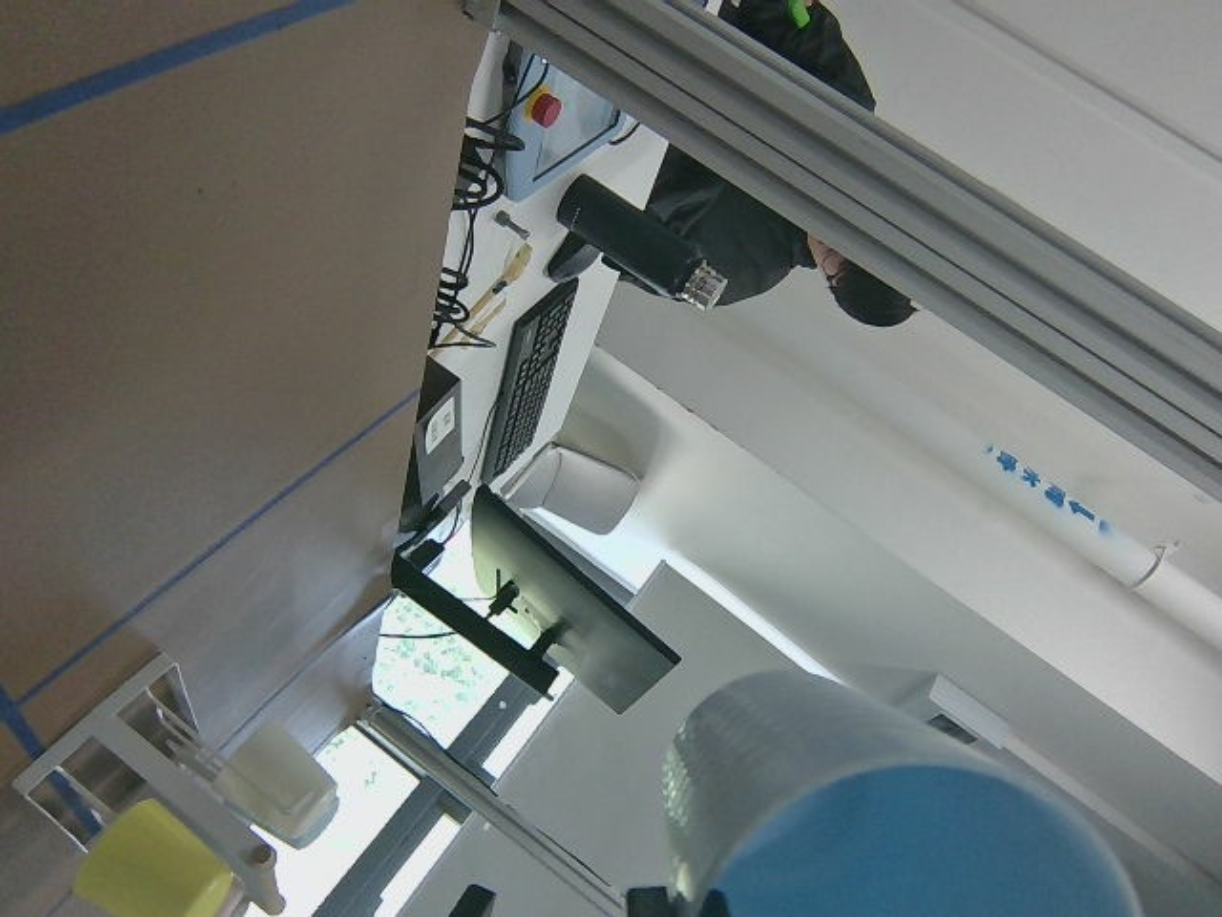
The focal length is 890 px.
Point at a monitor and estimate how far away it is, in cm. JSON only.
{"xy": [613, 654], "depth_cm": 115.8}
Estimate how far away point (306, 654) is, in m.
1.01
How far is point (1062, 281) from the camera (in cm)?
42.0
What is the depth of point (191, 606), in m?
0.69
